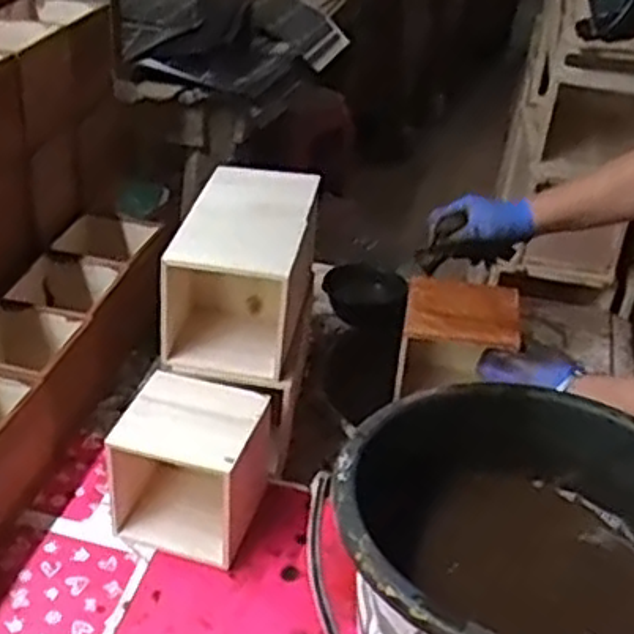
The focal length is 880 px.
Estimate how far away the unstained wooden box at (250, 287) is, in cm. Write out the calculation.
Edge pixels: (239, 167), (239, 376)
Physical size: about 23.1 cm
Size in the image = 376 - 167 = 209 px
Depth = focal length * physical size / size in the image = 880 * 23.1 / 209 = 97.3 cm
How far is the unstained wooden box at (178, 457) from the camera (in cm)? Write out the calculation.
Edge pixels: (188, 377), (188, 559)
Physical size: about 18.6 cm
Size in the image = 559 - 377 = 182 px
Depth = focal length * physical size / size in the image = 880 * 18.6 / 182 = 89.9 cm
